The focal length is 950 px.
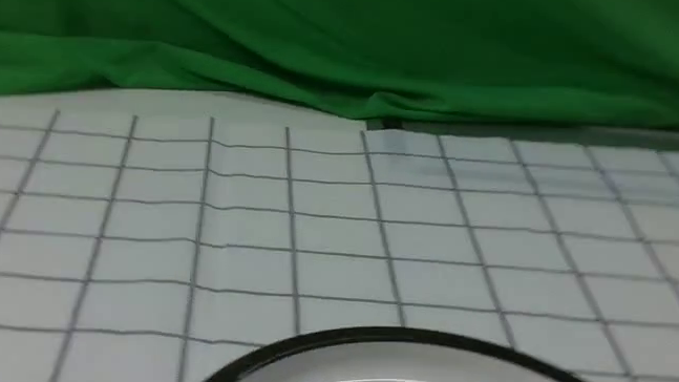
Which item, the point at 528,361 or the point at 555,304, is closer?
the point at 528,361

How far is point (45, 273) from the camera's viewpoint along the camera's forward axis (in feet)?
1.360

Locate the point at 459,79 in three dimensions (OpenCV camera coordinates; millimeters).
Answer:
(79, -74, 644)

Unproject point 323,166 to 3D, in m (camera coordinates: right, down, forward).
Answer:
(-0.009, -0.014, 0.555)

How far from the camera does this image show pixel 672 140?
2.141 feet

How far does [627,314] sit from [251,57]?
30.5 cm

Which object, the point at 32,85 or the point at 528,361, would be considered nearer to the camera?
the point at 528,361

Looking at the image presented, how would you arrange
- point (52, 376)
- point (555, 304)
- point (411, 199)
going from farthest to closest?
1. point (411, 199)
2. point (555, 304)
3. point (52, 376)

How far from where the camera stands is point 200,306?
0.408 m

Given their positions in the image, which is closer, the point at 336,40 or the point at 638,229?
the point at 638,229

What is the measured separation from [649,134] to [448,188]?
18.1 cm

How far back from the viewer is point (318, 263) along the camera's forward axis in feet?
1.496

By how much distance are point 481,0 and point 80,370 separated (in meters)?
0.377

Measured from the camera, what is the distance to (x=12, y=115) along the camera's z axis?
56.3cm

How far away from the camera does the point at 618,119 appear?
2.133 ft

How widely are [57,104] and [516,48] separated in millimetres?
299

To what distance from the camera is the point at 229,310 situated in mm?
408

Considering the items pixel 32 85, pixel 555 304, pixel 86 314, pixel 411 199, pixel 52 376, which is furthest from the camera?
pixel 32 85

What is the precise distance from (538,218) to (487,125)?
0.123m

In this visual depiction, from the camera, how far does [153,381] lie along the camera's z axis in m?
0.358

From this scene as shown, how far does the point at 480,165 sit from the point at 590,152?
0.274 ft

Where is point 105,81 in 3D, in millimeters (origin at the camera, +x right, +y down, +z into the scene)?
(-154, -72, 622)

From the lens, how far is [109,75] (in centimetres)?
62.0
